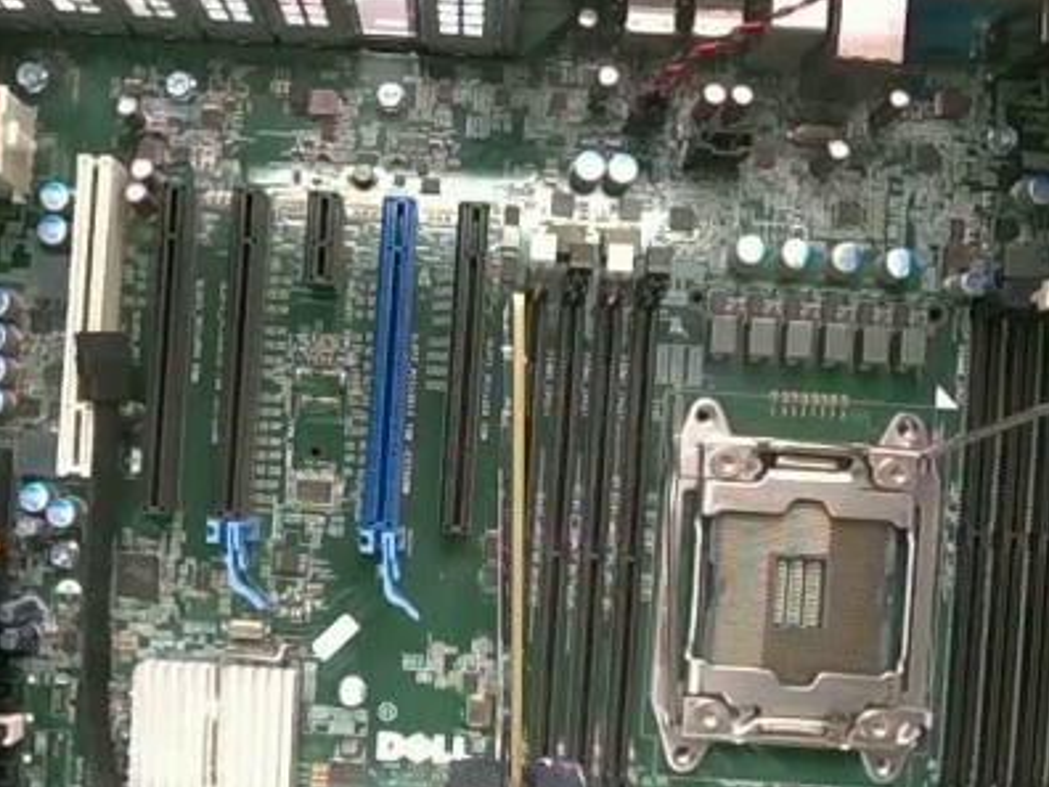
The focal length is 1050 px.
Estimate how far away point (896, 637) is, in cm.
28.6
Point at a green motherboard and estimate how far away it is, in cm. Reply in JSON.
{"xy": [793, 247], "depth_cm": 28.1}
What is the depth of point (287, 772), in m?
0.282
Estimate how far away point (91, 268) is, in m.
0.276
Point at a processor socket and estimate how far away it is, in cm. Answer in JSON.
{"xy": [798, 544], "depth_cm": 28.6}
